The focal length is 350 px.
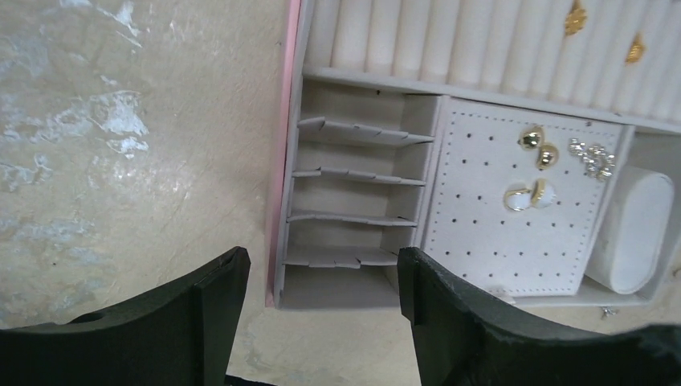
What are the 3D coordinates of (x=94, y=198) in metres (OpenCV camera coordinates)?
(-0.146, 0.001, 0.198)

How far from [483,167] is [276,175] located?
95 mm

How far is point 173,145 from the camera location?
7.84 inches

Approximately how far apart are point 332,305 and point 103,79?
16.8 centimetres

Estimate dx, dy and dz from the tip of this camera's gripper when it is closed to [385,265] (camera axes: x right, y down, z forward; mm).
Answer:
(28, 11, 29)

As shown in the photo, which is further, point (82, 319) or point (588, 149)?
point (588, 149)

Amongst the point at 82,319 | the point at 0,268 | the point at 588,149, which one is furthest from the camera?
the point at 0,268

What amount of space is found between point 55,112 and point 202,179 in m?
0.080

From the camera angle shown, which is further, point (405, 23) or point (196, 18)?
point (196, 18)

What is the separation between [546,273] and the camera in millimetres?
187

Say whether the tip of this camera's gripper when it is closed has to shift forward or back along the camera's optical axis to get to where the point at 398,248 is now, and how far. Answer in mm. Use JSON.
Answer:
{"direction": "forward", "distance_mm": 28}

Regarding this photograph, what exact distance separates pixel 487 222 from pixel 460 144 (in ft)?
0.138

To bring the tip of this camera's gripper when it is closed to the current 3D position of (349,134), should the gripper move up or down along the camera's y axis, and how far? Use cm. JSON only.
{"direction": "up", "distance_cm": 5.2}

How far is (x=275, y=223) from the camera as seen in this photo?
0.472ft

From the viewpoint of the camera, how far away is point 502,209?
0.556 feet

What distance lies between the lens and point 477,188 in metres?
0.163

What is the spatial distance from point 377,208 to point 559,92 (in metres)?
0.110

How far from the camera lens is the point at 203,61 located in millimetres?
190

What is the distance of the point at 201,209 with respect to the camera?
21.4 centimetres

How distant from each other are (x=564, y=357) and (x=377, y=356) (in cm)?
26.0

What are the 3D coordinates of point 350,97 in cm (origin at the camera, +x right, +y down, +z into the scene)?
(0.2, -4.9, 17.2)

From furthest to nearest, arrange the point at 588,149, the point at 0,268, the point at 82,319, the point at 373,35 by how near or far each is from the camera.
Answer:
the point at 0,268, the point at 588,149, the point at 373,35, the point at 82,319

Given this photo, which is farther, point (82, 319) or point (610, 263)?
point (610, 263)

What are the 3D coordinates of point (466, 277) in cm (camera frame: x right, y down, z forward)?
(6.1, 4.1, 17.4)

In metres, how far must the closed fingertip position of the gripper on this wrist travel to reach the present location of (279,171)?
0.041

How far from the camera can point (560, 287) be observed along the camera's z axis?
0.191 metres

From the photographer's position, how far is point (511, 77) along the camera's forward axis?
160 mm
